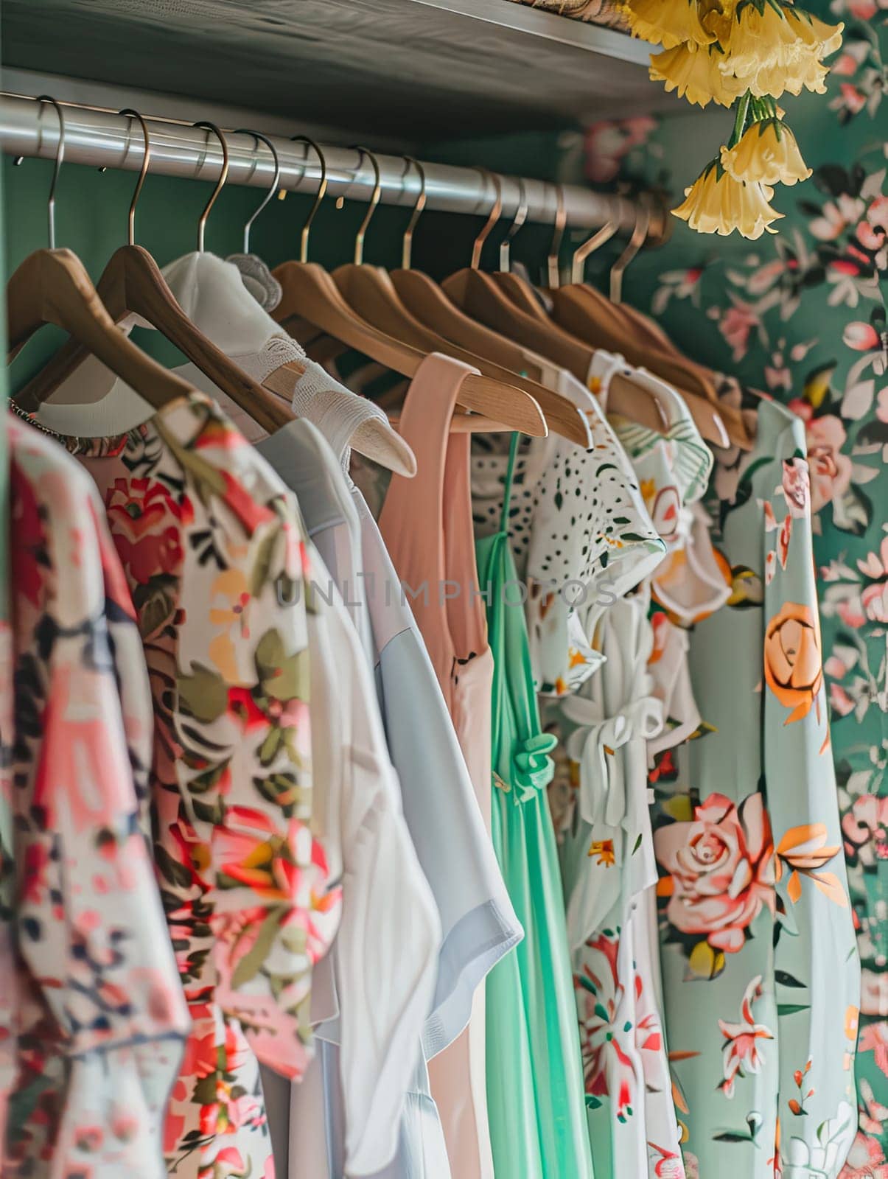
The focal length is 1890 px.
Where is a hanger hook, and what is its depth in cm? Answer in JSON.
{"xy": [56, 166], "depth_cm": 130.3}
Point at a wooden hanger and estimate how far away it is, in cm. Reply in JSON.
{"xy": [163, 314], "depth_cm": 125.6}
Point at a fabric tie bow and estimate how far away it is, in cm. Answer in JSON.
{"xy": [604, 751], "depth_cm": 151.7}
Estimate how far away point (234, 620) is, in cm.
110.2
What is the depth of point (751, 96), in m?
1.36
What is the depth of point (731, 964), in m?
1.59
